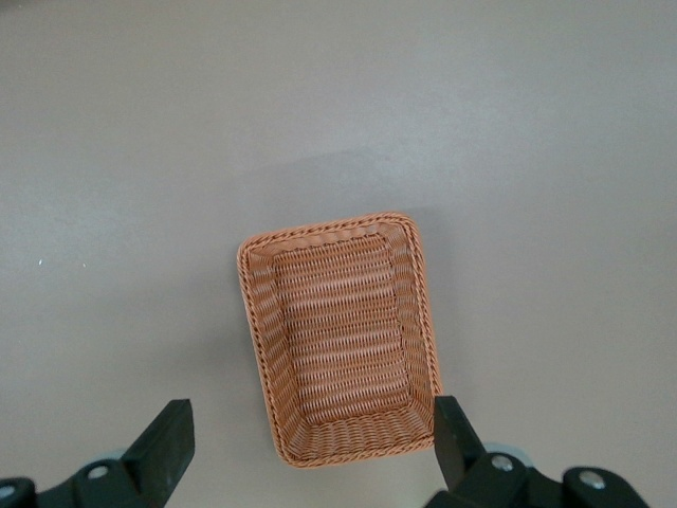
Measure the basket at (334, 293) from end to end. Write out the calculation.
Physical span ~ 33.2 cm
Endpoints: (324, 223), (364, 457)
Apparent span = sqrt((364 - 324)**2 + (457 - 223)**2) = 237 px
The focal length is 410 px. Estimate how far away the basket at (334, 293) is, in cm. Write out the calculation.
Distance = focal length * physical span / apparent span = 410 * 33.2 / 237 = 57.4 cm
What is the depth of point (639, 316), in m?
0.60
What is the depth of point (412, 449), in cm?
57.2
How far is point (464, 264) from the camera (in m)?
0.60
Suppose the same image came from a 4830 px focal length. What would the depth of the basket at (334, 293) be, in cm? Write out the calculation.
Distance = focal length * physical span / apparent span = 4830 * 33.2 / 237 = 676.6 cm
